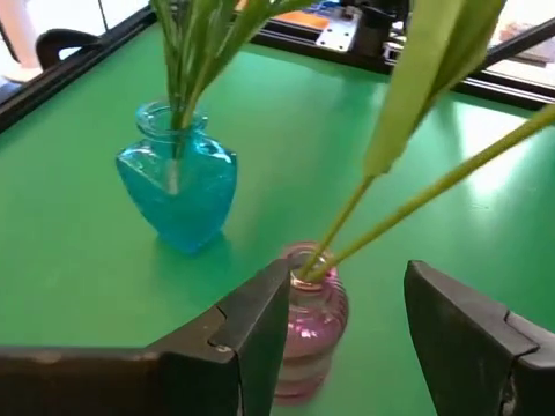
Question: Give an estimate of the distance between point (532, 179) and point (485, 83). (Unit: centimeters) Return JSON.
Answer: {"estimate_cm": 21.7}

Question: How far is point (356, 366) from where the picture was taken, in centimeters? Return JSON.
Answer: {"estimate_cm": 28.5}

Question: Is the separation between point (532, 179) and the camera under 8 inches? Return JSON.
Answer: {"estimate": false}

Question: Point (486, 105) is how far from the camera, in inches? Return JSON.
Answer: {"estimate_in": 22.9}

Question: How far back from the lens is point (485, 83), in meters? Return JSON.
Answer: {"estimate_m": 0.600}

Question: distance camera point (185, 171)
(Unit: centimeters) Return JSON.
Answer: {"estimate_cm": 27.8}

